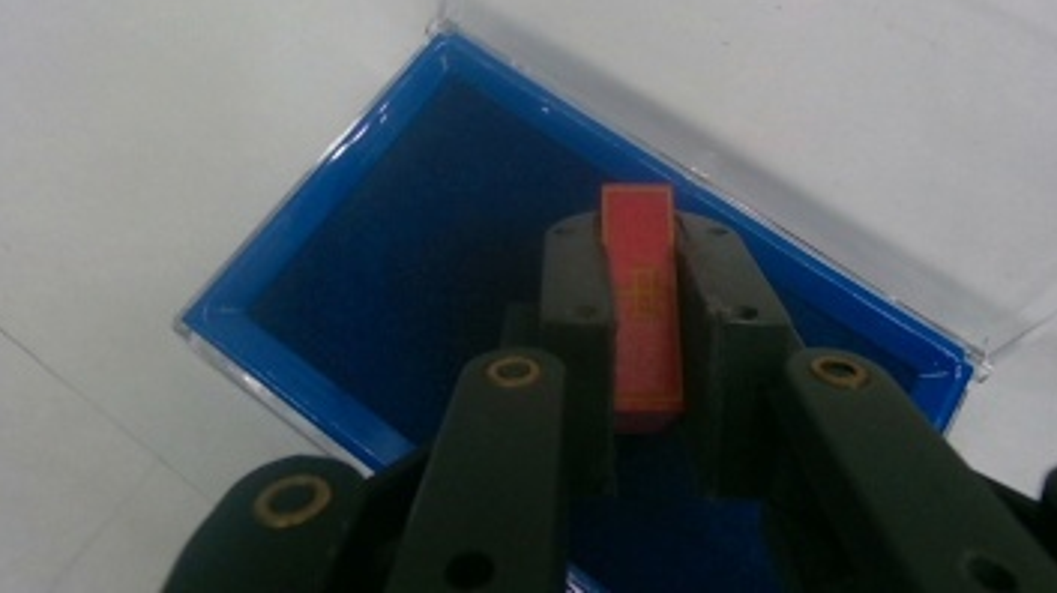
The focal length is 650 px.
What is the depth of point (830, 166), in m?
0.158
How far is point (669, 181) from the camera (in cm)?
13.6
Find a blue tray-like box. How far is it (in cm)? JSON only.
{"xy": [369, 286], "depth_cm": 12.9}
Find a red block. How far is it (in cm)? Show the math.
Location: (636, 208)
Edge pixels: (636, 188), (648, 430)
Apparent size = sqrt((648 - 636)^2 + (430 - 188)^2) = 242 px
Physical size: about 3.8 cm
Distance = focal length * physical size / apparent size = 650 * 3.8 / 242 = 10.2 cm
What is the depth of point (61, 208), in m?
0.148
